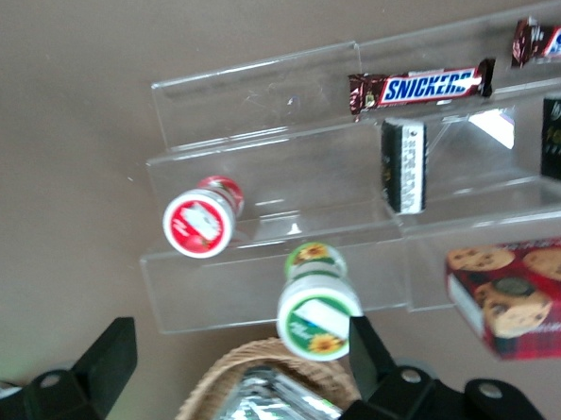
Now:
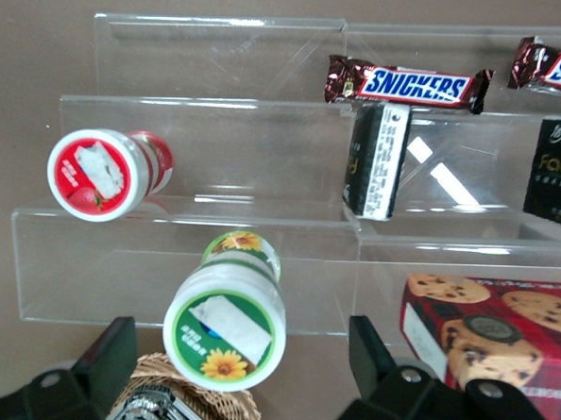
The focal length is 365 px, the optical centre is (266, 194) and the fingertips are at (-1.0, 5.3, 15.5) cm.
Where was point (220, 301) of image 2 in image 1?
[312, 302]
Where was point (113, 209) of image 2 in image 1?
[216, 246]
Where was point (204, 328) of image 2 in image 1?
[305, 322]
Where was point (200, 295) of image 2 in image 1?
[299, 301]
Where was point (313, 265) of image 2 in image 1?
[369, 257]
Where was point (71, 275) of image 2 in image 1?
[191, 296]
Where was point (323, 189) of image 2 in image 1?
[365, 191]
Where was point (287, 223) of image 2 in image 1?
[343, 229]
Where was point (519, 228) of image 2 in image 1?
[540, 192]
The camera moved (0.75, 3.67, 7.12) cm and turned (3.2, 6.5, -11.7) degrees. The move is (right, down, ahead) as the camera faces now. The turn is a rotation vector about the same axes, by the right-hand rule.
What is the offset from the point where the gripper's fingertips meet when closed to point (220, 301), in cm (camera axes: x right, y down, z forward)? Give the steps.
In image 1: (312, 302)
Lens distortion: small
Without the rotation = (312, 302) rotated by (-3.2, -6.5, 11.7) degrees = (246, 327)
Shift in x = 246 - 220 = 26 px
Pixels from centre = 246 - 266 = -20 px
Depth = (focal length * move right - pixels from centre * move ahead) / shift = (365 * 0.75 - (-20) * 7.12) / 26 = (273.75 - (-142.4)) / 26 = 416.15 / 26 = 16.0 cm
Right of the camera = (x - centre x) * depth / focal length = (220 - 266) * 16.0 / 365 = -2.0 cm
Down from the camera = (y - centre y) * depth / focal length = (301 - 194) * 16.0 / 365 = 4.7 cm
From the fingertips = (right, down, depth) - fingertips = (-2.0, 4.7, 16.0) - (-1.0, 5.3, 15.5) = (-1.0, -0.6, 0.5) cm
Would the fingertips close on that exact spot? maybe
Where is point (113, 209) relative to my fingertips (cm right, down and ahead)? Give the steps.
In image 1: (216, 246)
Lens distortion: small
Without the rotation = (216, 246) rotated by (-3.2, -6.5, 11.7) degrees = (161, 252)
Shift in x = 161 - 113 = 48 px
Pixels from centre = 161 - 266 = -105 px
Depth = (focal length * move right - pixels from centre * move ahead) / shift = (365 * 0.75 - (-105) * 7.12) / 48 = (273.75 - (-747.6)) / 48 = 1021.35 / 48 = 21.3 cm
Right of the camera = (x - centre x) * depth / focal length = (113 - 266) * 21.3 / 365 = -8.9 cm
Down from the camera = (y - centre y) * depth / focal length = (209 - 194) * 21.3 / 365 = 0.9 cm
From the fingertips = (right, down, depth) - fingertips = (-8.9, 0.9, 21.3) - (-1.0, 5.3, 15.5) = (-7.9, -4.4, 5.8) cm
Would the fingertips close on that exact spot? no
